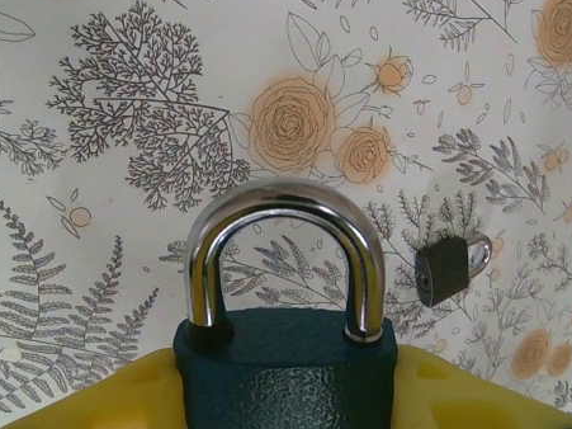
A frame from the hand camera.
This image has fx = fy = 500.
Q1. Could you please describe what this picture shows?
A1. The picture shows a dark padlock with a shiny metal shackle held between a gripper's fingers, with a smaller dark padlock lying on a patterned surface beyond it.

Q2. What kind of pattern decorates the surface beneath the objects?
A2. The surface is pale and decorated with line-drawn leaves, ferns and orange-tinted flowers.

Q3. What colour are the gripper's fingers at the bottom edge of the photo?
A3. The gripper's fingers are yellow.

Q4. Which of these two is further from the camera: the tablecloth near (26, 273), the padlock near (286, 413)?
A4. The tablecloth.

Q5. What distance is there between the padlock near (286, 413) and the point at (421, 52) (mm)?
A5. I'd say 191 millimetres.

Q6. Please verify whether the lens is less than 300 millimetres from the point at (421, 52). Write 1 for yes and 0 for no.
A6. 1

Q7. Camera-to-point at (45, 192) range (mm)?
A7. The depth is 171 millimetres.

